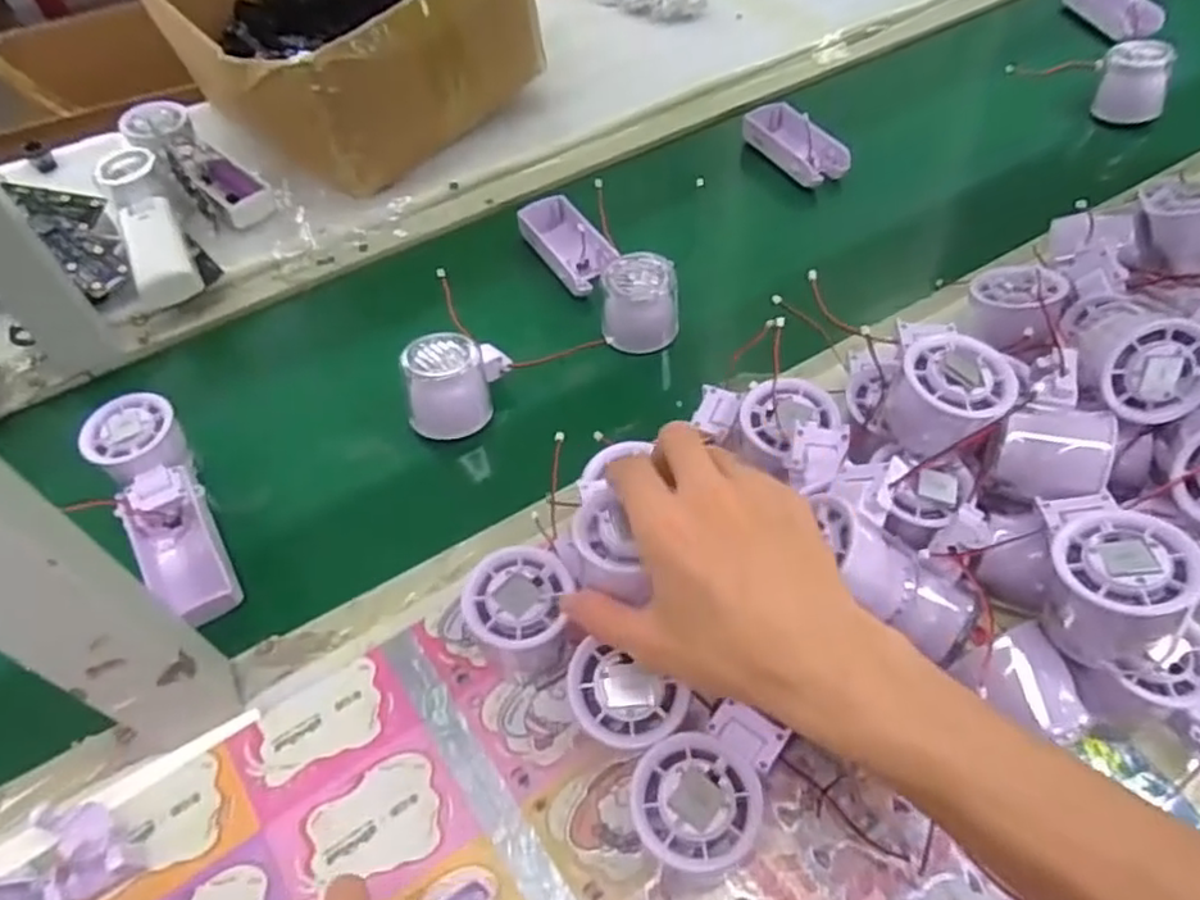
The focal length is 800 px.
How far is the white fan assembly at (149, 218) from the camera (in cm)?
67.6
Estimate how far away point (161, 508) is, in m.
0.495
